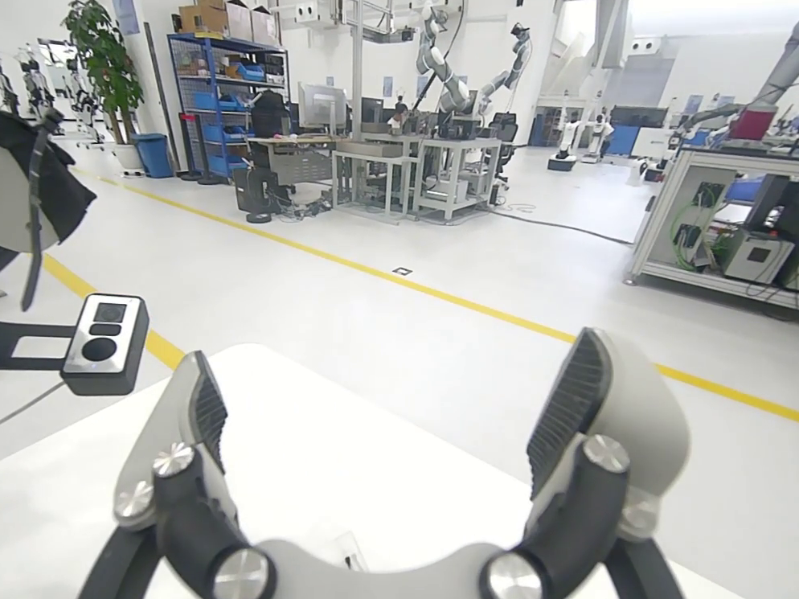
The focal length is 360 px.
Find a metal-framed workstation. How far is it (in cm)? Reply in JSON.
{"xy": [752, 259], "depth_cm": 228.5}
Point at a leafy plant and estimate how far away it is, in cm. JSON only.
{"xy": [95, 35], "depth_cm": 411.7}
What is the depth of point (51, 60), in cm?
504.6
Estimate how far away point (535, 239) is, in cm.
355.2
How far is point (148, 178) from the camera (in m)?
4.906
